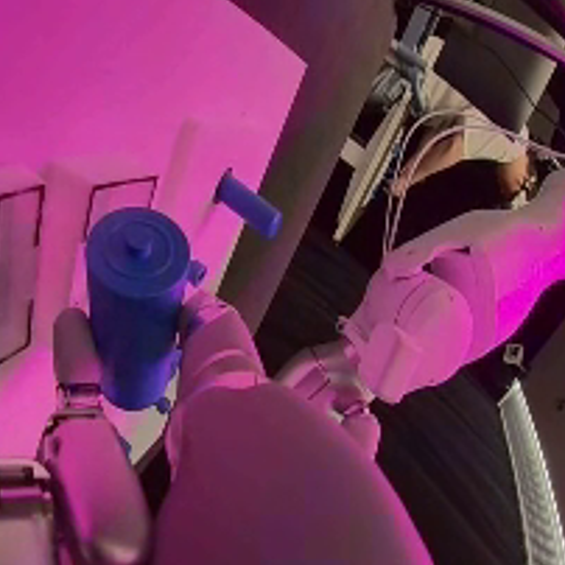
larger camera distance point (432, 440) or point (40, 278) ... Point (432, 440)
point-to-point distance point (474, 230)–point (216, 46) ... 0.29 m
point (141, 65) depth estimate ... 0.14 m
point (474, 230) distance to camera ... 0.37 m
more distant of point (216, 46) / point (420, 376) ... Point (420, 376)
